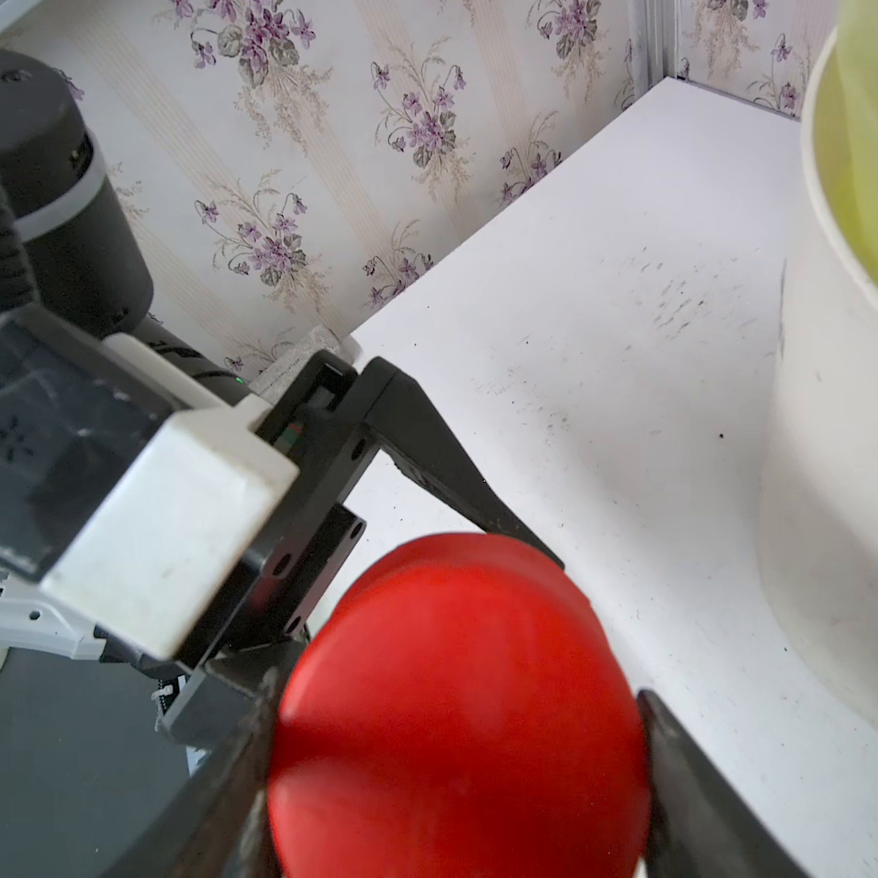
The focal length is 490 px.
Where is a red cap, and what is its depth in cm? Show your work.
Location: (458, 757)
Opposite edges: (281, 706), (635, 706)
Span in the image = 635 − 281 = 354 px
True span ≈ 5.9 cm
Depth = focal length × true span / span in the image = 490 × 5.9 / 354 = 8.2 cm
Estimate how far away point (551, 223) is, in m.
0.601
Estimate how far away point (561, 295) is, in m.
0.542
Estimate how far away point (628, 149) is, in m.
0.613
